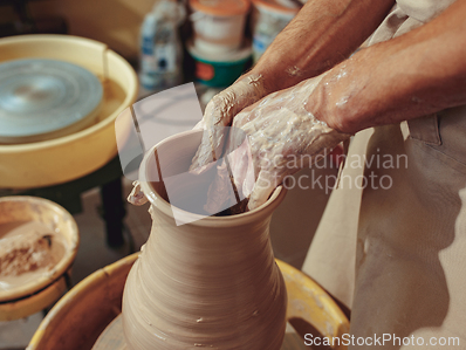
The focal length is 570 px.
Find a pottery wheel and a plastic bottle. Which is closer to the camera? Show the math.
Pottery wheel: pixel (120, 343), depth ≈ 69.3 cm
Plastic bottle: pixel (160, 47), depth ≈ 174.6 cm
Comparison: 69.3 < 174.6
Closer: pottery wheel
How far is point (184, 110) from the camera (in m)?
1.718
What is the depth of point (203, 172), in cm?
60.7
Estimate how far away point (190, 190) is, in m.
0.615
